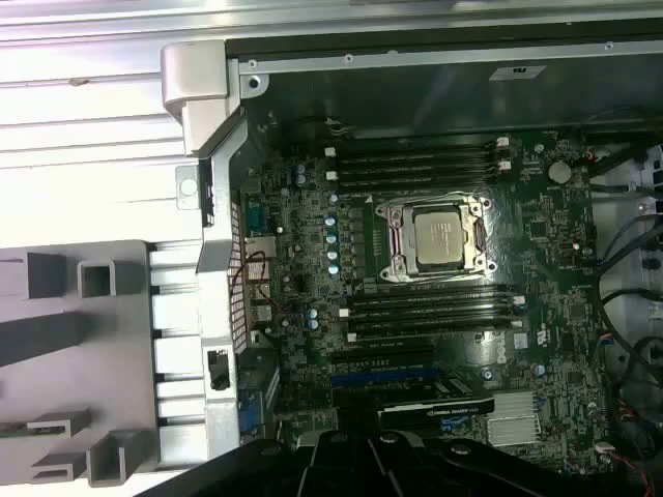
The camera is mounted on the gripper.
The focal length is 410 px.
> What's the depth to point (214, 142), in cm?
22.0
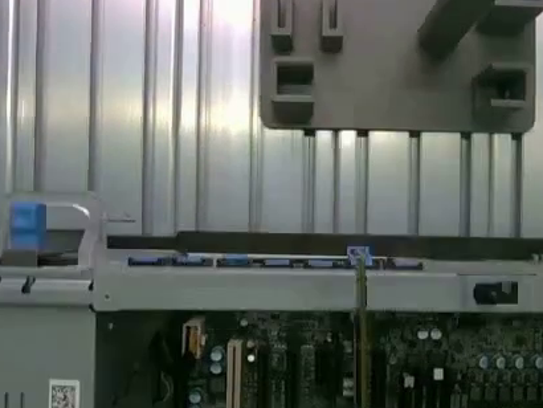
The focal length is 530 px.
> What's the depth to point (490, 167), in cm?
38.6
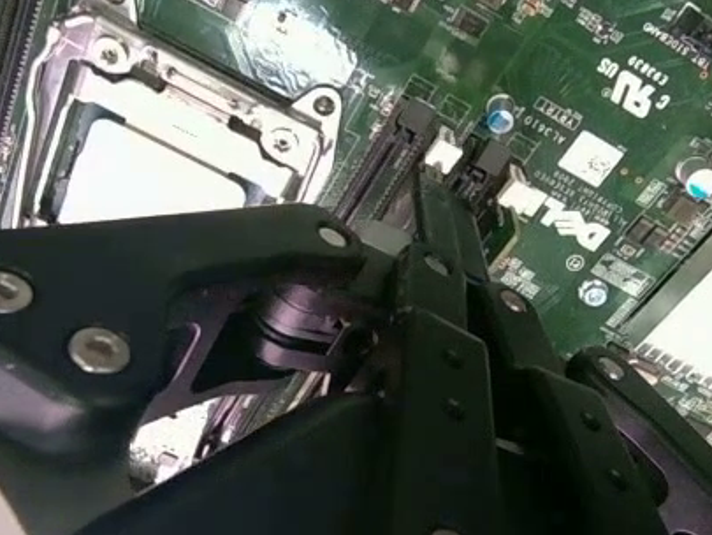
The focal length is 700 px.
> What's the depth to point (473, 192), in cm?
18.0
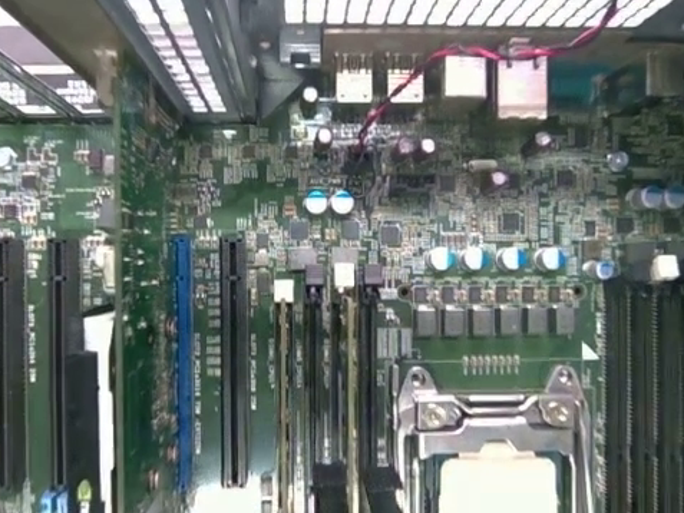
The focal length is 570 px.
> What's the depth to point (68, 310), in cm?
20.0
